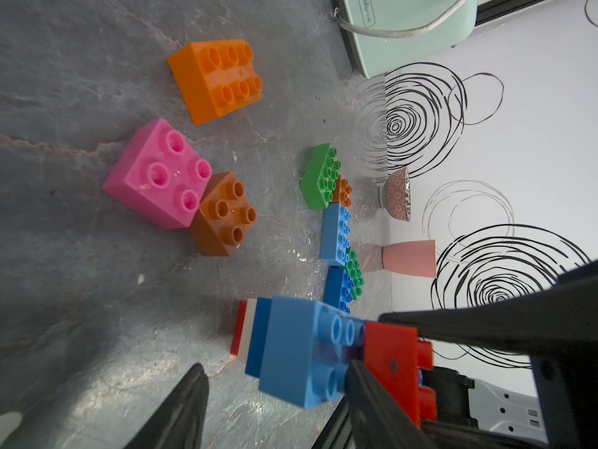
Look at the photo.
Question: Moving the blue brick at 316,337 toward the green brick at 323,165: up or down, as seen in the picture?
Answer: up

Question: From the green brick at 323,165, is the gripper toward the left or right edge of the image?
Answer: left

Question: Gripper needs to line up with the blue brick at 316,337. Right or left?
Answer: right

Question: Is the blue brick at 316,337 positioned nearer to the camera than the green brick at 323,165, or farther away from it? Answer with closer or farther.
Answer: closer

